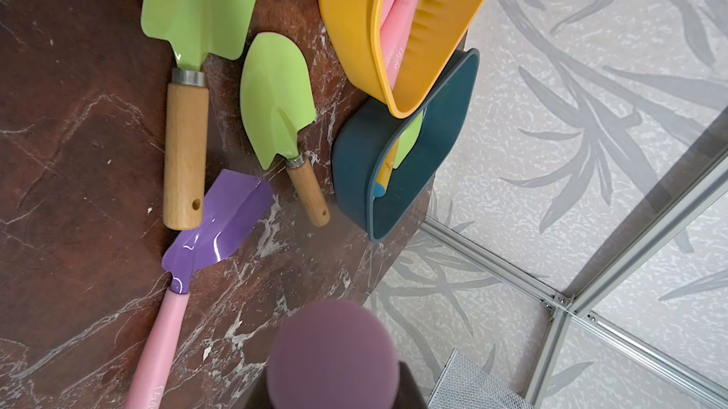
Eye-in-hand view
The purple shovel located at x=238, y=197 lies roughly 0.191 m from the fingertips.
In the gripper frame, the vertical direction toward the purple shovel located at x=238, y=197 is down.
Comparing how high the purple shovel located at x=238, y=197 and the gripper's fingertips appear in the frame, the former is higher.
